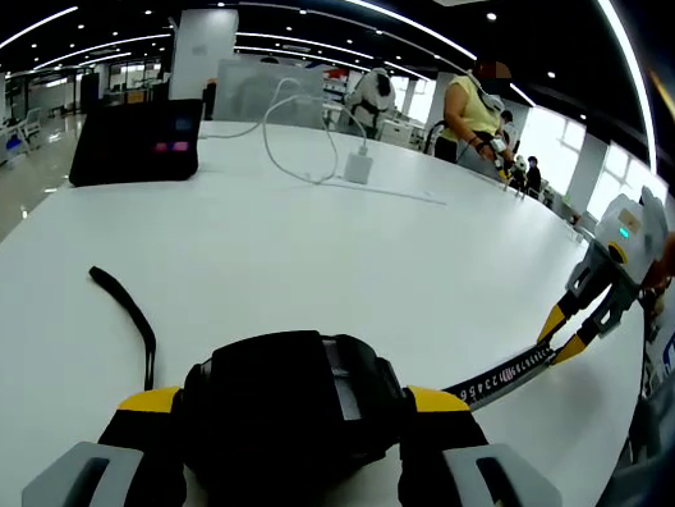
If I drew a straight line from the point at x=492, y=364 to the point at x=396, y=80, how long would it be? Use centimeters.
731.0
The point at x=299, y=261 vs the point at x=347, y=400: how much deeper into the scene is the first? Use centimeters.
19.0
Distance from camera to the point at x=396, y=80 minus distance to the point at x=457, y=240: what is it? Use centimeters.
535.2
